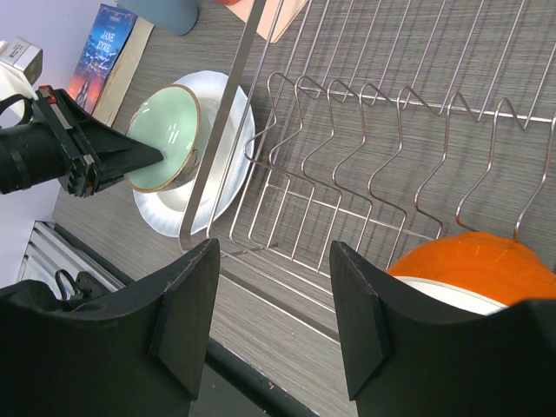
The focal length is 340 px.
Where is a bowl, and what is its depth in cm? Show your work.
Position in the image: (168, 122)
Edges: (148, 192), (184, 86)
Apparent size = sqrt((184 - 148)**2 + (192 - 86)**2) = 112 px
Real size ~ 11.9 cm
Distance from the camera = focal length * real size / apparent size = 340 * 11.9 / 112 = 36.1 cm
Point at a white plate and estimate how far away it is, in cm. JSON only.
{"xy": [162, 208], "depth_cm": 43.1}
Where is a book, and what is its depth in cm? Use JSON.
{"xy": [115, 22], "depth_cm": 56.6}
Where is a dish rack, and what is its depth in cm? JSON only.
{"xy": [406, 135], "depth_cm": 31.9}
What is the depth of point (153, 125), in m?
0.391
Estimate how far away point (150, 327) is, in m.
0.071
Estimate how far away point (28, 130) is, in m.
0.308
